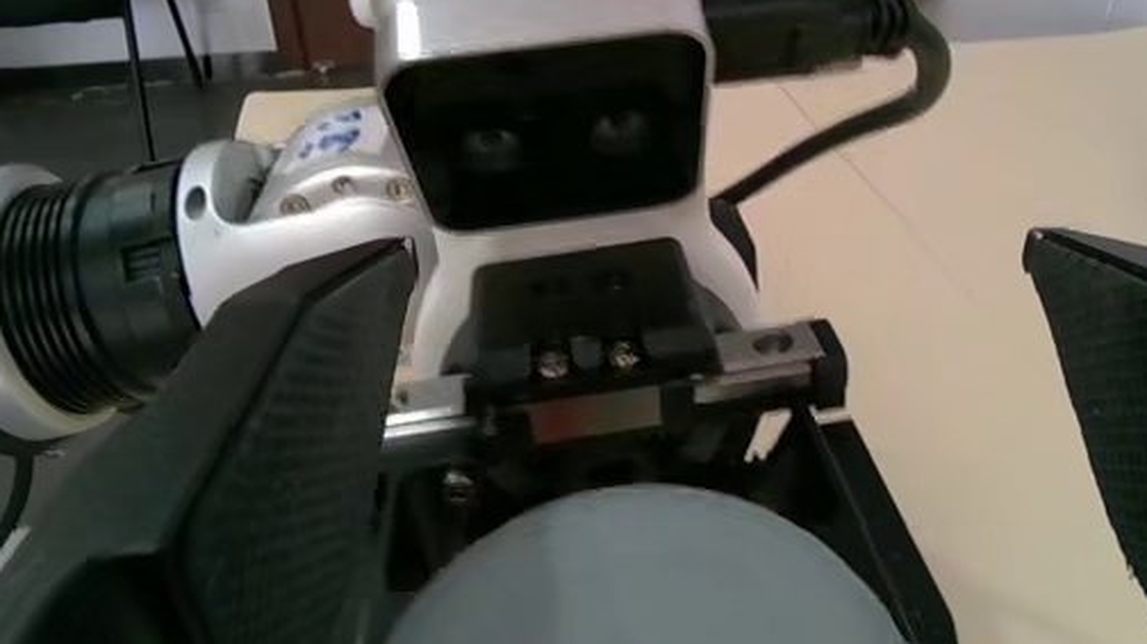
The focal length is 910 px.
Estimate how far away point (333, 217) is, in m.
0.203
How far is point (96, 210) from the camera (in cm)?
20.8
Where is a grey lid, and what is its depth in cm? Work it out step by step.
Pixel: (636, 613)
Edges: (406, 615), (886, 615)
Apparent size = 886 - 406 = 480 px
Actual size ~ 4.6 cm
Depth = focal length * actual size / apparent size = 910 * 4.6 / 480 = 8.7 cm
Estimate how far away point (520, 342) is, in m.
0.130
